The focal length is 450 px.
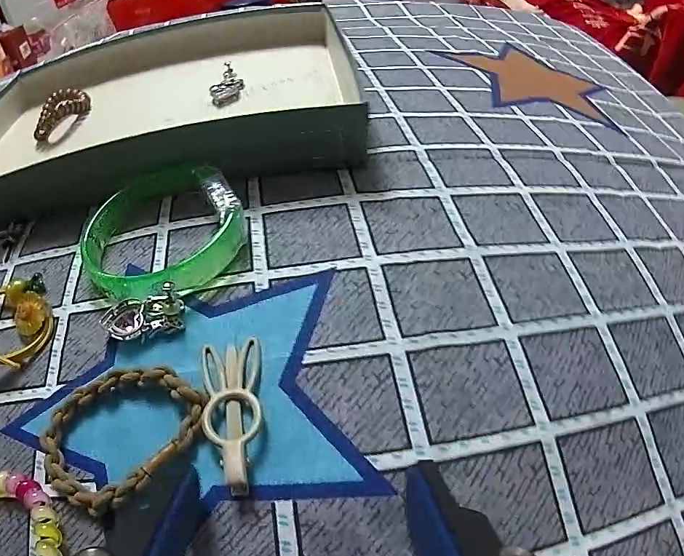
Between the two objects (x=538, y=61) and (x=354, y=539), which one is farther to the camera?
(x=538, y=61)

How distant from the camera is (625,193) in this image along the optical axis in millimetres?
216

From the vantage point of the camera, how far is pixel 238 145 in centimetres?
19.8

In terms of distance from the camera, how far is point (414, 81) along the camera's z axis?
0.291 metres

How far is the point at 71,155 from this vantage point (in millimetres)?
183

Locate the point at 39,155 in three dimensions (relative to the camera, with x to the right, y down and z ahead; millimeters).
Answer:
(-204, -96, 253)

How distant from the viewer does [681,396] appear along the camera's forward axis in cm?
13.5

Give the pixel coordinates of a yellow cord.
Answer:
(3, 332)

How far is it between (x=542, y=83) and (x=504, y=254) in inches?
8.54

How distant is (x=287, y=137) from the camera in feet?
0.654

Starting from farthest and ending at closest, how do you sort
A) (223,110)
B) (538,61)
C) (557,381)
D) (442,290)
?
(538,61)
(223,110)
(442,290)
(557,381)

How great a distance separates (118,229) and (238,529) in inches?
5.90

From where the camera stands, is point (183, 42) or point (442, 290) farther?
point (183, 42)

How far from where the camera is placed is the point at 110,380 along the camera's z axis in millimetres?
135

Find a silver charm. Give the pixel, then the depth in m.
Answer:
[141, 316], 0.152 m

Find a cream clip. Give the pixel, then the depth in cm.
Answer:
(233, 411), 13.0 cm

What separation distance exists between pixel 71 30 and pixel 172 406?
849 mm

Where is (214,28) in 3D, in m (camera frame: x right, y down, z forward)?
(-0.100, -0.217, 0.327)

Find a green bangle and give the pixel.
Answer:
(161, 241)

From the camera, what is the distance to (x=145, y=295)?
156mm

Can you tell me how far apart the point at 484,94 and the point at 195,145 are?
19.8 cm
